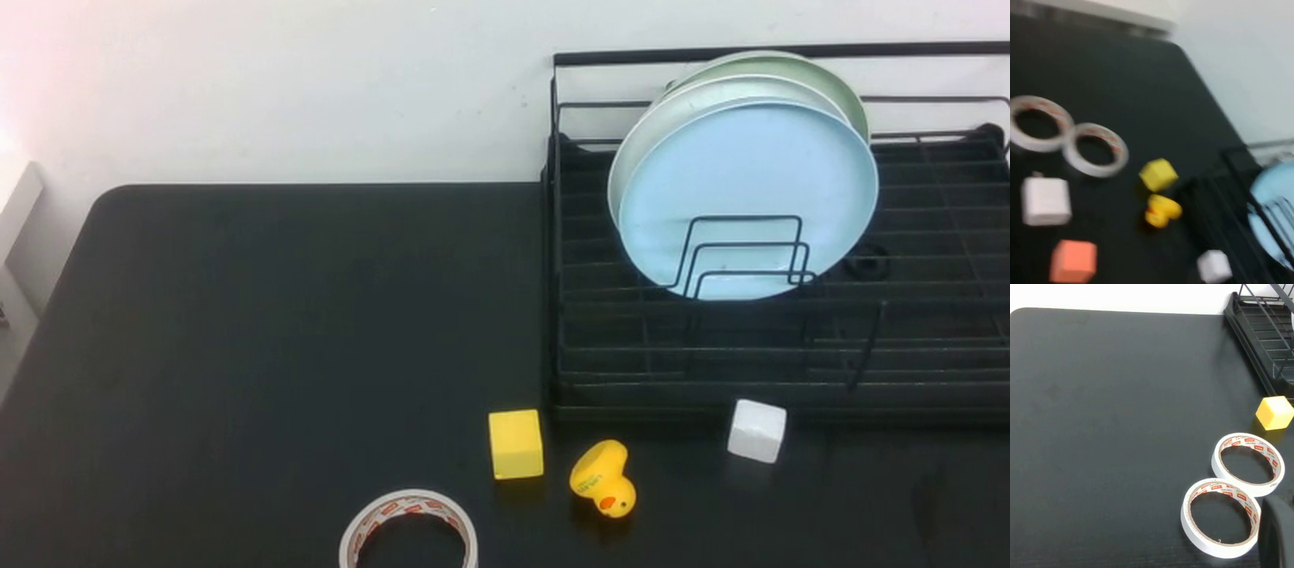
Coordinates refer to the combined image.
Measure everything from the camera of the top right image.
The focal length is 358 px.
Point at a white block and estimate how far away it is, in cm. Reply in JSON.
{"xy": [1045, 200], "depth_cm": 42.8}
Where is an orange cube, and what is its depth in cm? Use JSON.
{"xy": [1072, 259], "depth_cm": 39.3}
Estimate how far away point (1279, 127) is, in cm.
80.2
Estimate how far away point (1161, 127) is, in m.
0.675
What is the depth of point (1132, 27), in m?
0.849
